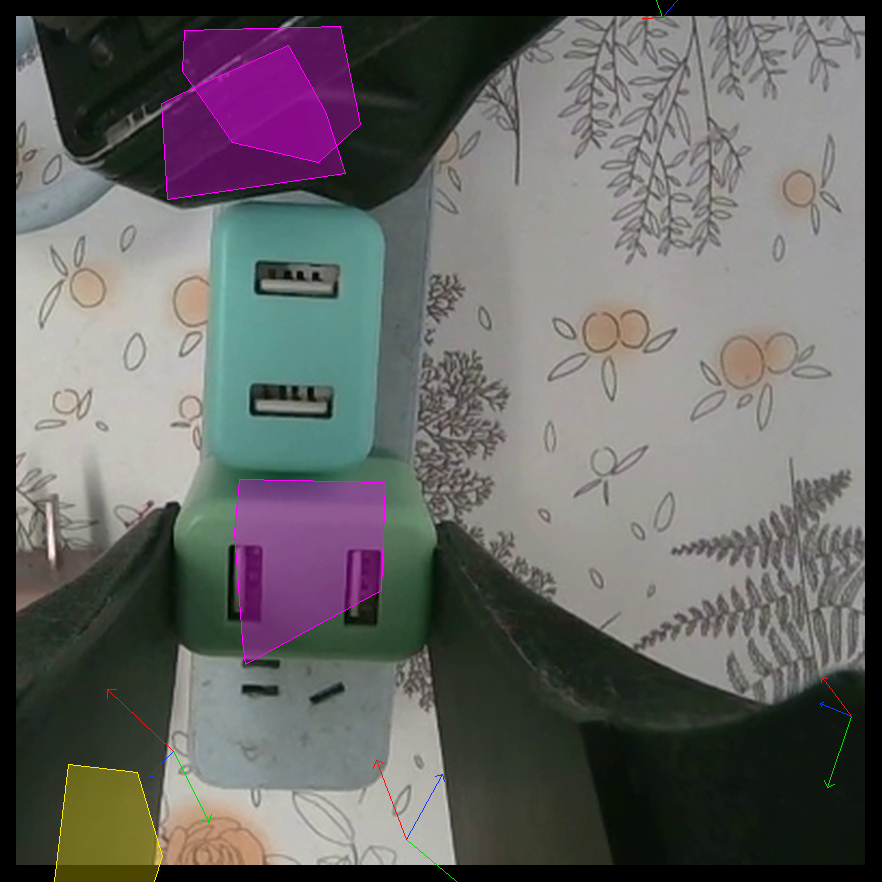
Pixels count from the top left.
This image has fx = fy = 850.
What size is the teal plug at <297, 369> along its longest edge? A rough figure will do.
4 centimetres
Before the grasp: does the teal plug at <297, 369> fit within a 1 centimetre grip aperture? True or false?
False
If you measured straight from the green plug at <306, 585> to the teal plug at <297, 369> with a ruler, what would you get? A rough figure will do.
3 centimetres
